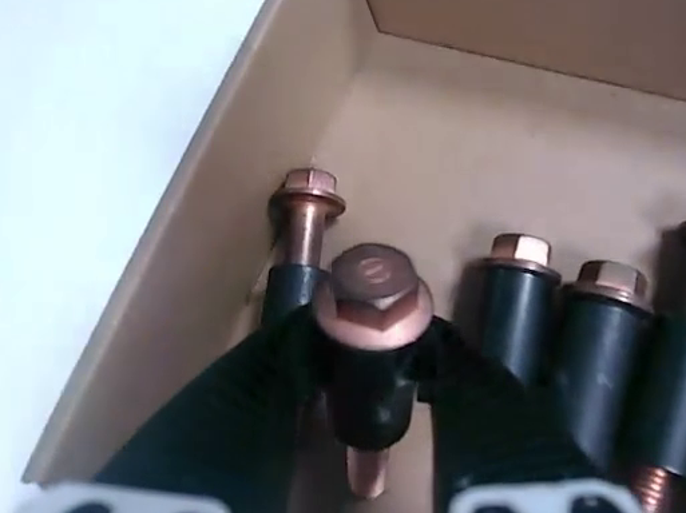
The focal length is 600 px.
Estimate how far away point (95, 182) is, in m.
0.206
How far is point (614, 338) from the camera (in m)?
0.135
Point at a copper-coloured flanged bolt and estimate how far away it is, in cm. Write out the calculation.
Location: (308, 201)
Edge pixels: (281, 261), (322, 171)
Apparent size = sqrt((322 - 281)^2 + (261 - 171)^2) = 99 px
Actual size ≈ 2.7 cm
Distance from the camera = focal length * actual size / apparent size = 600 * 2.7 / 99 = 16.4 cm
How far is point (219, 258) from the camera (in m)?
0.150
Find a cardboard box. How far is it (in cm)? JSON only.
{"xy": [488, 74], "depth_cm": 18.4}
